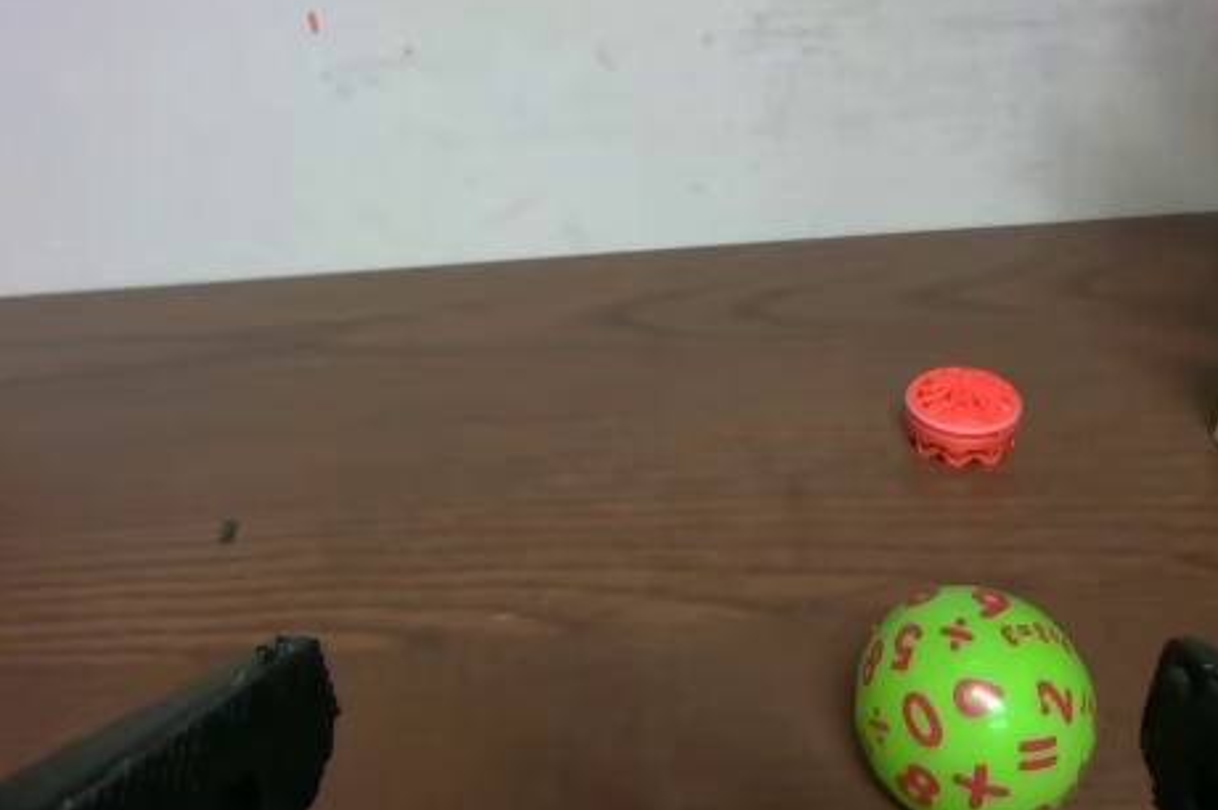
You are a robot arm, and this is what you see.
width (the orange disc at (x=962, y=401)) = 5.0 cm
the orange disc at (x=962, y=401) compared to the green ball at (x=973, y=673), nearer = The green ball
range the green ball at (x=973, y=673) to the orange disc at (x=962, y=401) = 19.1 cm
